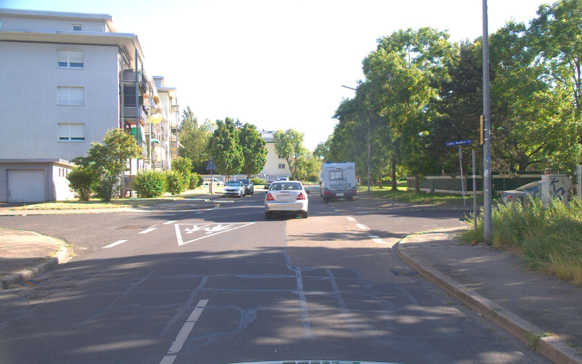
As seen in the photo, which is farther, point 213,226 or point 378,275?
point 213,226

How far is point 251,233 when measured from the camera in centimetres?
1409

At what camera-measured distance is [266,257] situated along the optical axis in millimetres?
9848

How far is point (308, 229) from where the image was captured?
15.2 m

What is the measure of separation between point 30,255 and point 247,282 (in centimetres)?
581

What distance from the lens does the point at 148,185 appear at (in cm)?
3680

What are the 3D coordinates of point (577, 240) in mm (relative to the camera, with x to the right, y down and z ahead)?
(4925, 1026, 8555)

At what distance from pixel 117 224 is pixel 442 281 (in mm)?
13925

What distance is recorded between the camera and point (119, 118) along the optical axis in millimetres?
39668

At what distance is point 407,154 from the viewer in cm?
3176

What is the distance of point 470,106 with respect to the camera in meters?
24.9

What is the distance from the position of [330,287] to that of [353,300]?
0.77 metres

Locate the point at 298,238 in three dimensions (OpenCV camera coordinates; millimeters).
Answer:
(77, 1486, 12856)

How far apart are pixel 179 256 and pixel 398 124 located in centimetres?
2767

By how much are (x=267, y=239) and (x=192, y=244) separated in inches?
74.3

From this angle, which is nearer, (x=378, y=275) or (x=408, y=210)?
(x=378, y=275)

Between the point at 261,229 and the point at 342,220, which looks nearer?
the point at 261,229

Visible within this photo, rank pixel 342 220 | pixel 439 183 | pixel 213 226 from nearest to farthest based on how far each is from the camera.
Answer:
pixel 213 226 < pixel 342 220 < pixel 439 183

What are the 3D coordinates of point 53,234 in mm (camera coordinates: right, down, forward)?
(-7760, 1673, 15667)

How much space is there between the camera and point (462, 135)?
87.8 ft

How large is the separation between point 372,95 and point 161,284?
2949 cm

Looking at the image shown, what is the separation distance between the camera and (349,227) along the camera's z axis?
15529 millimetres

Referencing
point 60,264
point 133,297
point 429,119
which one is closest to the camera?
point 133,297
